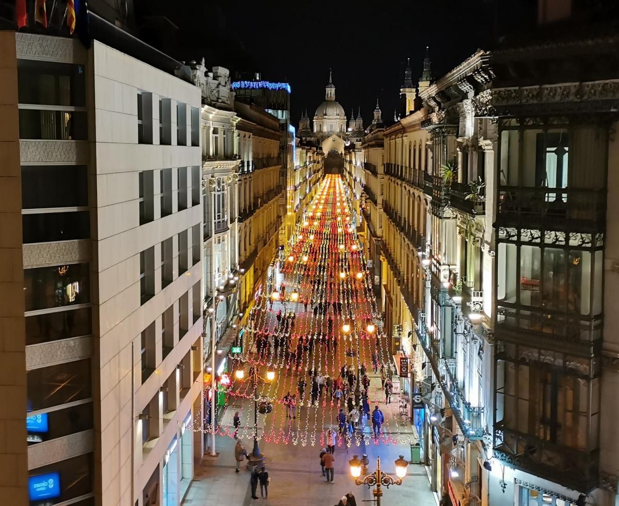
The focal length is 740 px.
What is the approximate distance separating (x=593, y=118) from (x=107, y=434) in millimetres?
14018

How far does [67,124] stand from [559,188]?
1170cm

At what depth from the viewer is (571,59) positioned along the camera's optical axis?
16.5 metres

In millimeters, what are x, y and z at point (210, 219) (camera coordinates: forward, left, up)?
(35688, 4734, 1582)

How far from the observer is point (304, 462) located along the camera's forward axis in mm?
31453

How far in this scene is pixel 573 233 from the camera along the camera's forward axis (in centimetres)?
1692

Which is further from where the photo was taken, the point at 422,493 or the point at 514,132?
the point at 422,493

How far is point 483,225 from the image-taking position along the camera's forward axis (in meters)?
21.7

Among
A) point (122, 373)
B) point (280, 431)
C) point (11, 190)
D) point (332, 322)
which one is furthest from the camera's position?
point (332, 322)

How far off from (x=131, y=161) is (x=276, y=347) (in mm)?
29213

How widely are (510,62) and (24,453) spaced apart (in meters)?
14.6

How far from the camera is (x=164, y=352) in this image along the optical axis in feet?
84.5

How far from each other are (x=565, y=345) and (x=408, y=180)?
1006 inches

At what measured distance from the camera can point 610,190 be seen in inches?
652

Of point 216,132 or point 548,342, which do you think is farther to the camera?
point 216,132

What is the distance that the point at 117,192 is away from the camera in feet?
65.1

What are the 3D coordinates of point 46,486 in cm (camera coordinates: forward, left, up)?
(1795, 635, -563)

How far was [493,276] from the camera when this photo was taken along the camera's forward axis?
19172 mm

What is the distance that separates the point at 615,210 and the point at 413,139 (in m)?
25.9

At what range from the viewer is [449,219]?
2825 centimetres

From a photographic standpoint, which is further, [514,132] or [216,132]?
[216,132]

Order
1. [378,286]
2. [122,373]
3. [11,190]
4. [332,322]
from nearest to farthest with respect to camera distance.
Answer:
[11,190] → [122,373] → [332,322] → [378,286]

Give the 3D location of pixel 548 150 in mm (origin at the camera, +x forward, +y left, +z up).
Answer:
(17516, -5612, 2402)
